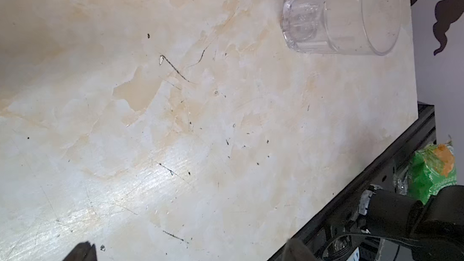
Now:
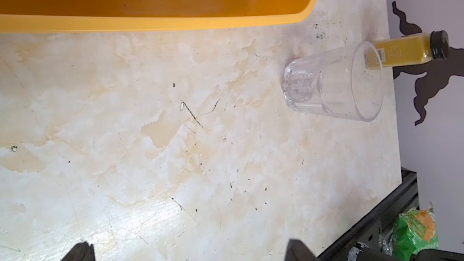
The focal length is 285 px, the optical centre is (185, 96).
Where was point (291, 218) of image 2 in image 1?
[298, 169]
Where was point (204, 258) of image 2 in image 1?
[203, 221]
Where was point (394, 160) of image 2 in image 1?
[410, 95]
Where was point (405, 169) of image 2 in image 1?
[422, 103]
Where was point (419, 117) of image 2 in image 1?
[439, 45]
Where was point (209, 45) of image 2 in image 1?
out of view
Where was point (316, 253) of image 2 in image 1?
[325, 200]
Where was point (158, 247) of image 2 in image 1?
[148, 216]
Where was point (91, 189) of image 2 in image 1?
[60, 165]
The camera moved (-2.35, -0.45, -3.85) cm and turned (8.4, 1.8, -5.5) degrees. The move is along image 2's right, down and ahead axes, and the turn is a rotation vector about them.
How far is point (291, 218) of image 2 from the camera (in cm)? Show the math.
Match in image 1: (298, 169)
Lens distortion: small, but non-square pixels can throw off triangulation
Depth ≈ 37.4 cm
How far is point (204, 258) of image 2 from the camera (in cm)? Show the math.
Match in image 1: (203, 221)
Lens distortion: small, but non-square pixels can throw off triangulation
Depth ≈ 29.0 cm
